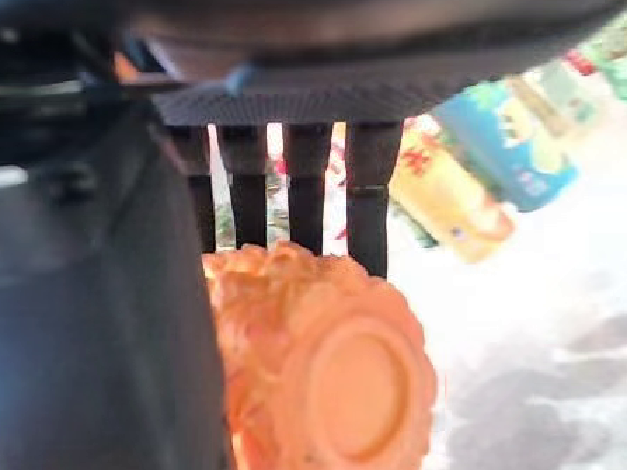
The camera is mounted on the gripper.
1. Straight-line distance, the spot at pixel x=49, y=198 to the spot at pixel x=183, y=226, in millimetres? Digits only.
19
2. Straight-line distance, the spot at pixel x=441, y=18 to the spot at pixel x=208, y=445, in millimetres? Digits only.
68
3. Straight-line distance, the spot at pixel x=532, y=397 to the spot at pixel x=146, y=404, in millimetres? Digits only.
314
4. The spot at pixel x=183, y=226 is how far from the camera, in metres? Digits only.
0.06
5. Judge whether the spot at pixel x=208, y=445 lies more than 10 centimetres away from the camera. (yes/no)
No
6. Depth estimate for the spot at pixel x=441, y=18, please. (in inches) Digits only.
2
